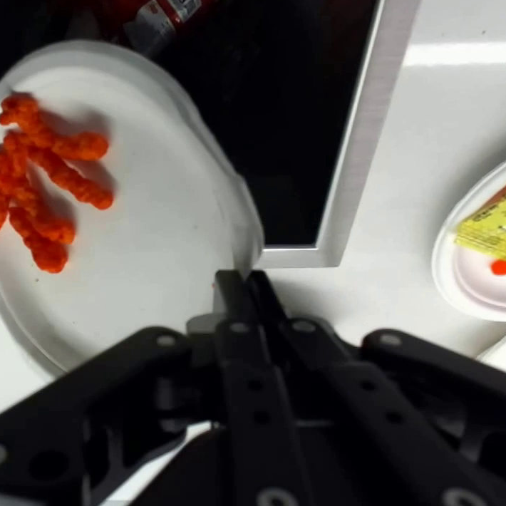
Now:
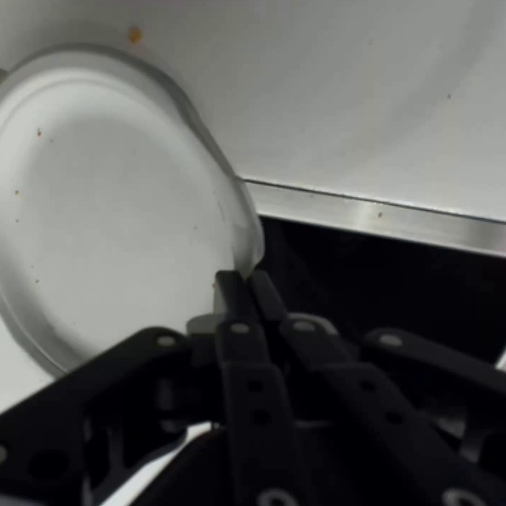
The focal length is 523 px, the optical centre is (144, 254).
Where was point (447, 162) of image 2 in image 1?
out of view
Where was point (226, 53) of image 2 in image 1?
out of view
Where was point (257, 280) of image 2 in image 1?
on the gripper
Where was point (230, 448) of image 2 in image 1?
on the gripper
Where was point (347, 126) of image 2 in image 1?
out of view
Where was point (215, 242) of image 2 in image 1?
moved
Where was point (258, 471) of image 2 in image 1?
on the gripper
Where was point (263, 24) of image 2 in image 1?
out of view
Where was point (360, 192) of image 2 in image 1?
out of view
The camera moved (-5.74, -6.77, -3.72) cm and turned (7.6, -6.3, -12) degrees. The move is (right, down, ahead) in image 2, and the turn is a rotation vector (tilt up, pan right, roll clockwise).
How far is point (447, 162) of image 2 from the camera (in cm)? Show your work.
Match in image 1: out of view, so can't triangulate
Depth by eye ≈ 23.3 cm
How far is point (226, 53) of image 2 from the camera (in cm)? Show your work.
Match in image 1: out of view, so can't triangulate
Depth by eye ≈ 22.8 cm
